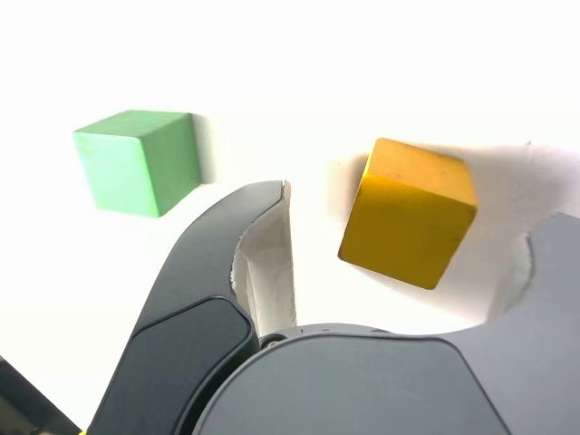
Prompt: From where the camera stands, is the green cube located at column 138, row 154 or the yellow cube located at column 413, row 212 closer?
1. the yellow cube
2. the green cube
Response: 1

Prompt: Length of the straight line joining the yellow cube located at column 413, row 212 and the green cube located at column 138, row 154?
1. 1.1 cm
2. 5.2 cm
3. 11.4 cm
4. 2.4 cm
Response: 3

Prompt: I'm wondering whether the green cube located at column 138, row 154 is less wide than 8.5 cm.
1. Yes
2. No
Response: 1

